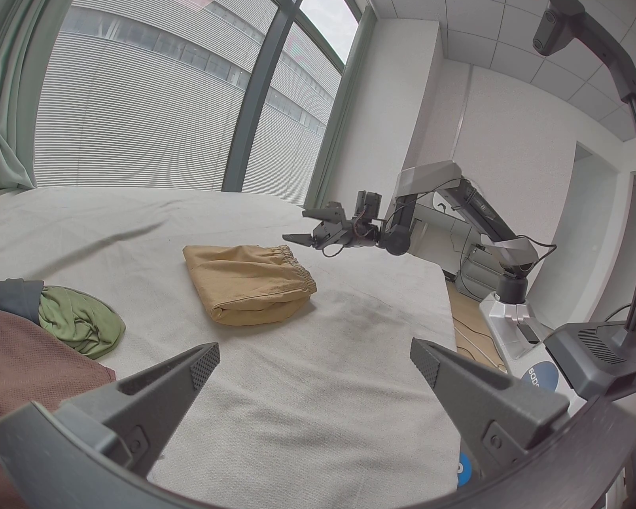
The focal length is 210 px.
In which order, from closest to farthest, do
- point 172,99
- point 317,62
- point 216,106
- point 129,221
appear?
1. point 129,221
2. point 172,99
3. point 216,106
4. point 317,62

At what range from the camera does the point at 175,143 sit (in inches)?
37.89

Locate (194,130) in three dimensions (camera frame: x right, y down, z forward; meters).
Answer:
(-0.780, -0.777, 1.024)

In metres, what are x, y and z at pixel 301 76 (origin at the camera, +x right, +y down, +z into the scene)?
(-0.138, -1.583, 1.437)

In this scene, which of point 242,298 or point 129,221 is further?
point 129,221

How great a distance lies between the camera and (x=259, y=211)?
1.070 metres

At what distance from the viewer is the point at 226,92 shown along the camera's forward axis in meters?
1.075

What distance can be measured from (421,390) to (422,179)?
401 millimetres

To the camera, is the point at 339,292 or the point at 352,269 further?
the point at 352,269

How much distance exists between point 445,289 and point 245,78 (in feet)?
5.993

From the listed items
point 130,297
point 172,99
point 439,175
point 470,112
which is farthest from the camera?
point 470,112

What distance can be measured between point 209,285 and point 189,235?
1.010ft

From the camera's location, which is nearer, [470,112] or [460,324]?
[460,324]

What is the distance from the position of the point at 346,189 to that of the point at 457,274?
1813 mm

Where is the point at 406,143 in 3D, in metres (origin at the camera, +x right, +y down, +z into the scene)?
(0.911, -1.119, 1.833)

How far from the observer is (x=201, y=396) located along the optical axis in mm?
194

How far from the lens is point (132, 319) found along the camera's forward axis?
23.5 cm

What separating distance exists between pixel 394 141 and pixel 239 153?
1.528m

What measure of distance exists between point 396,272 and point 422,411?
58.7cm

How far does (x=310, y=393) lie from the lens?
25.1cm

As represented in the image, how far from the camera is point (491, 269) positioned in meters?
1.985

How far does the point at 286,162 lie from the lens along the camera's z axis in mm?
1792

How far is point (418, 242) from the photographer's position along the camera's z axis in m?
2.581
